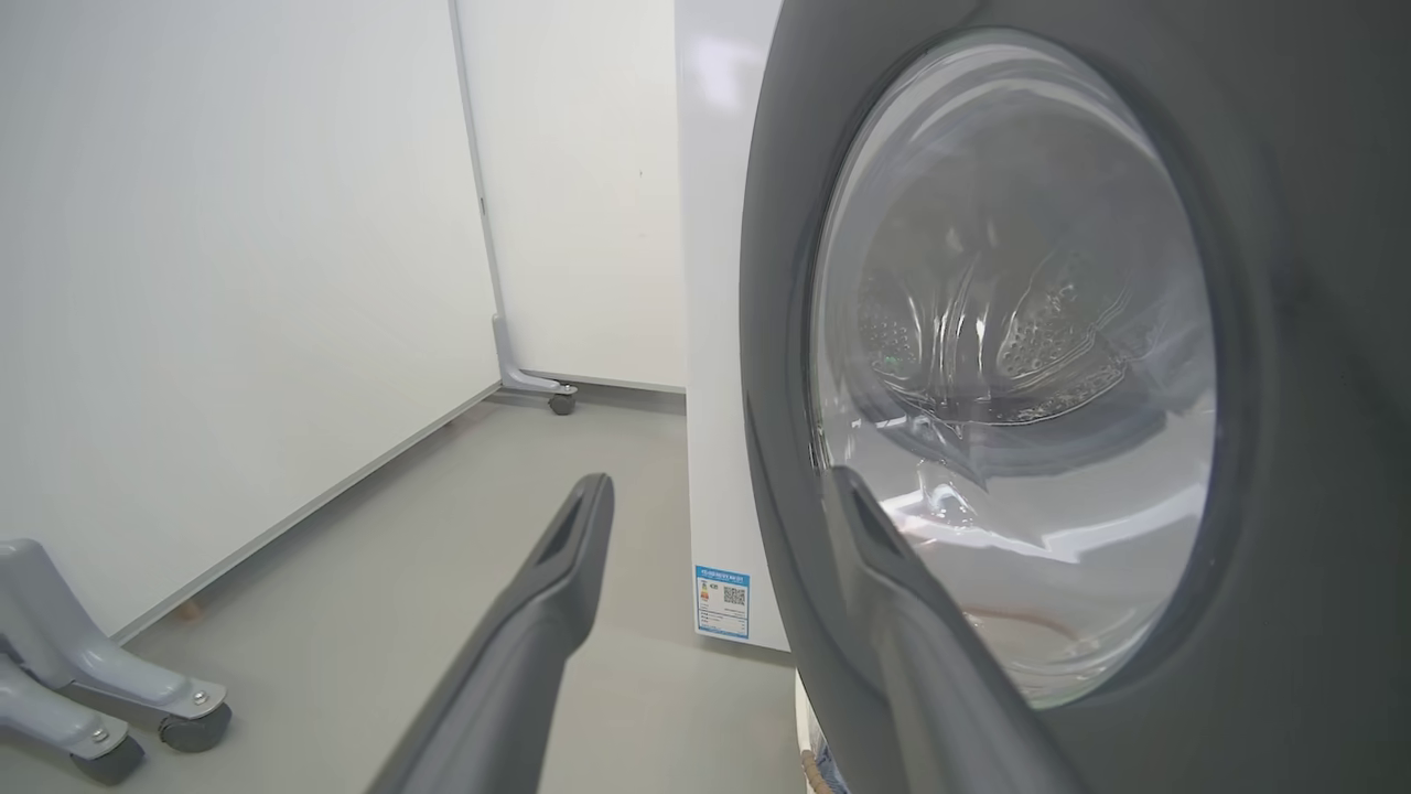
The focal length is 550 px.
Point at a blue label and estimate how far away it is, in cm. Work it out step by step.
Location: (724, 601)
Edges: (696, 602), (749, 603)
Size in pixels = sqrt((749 - 696)^2 + (603 - 602)^2) = 53 px
Physical size: about 6.2 cm
Depth = focal length * physical size / size in pixels = 550 * 6.2 / 53 = 64.3 cm
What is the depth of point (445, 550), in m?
0.840
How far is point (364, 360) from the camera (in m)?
0.902
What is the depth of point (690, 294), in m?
0.493
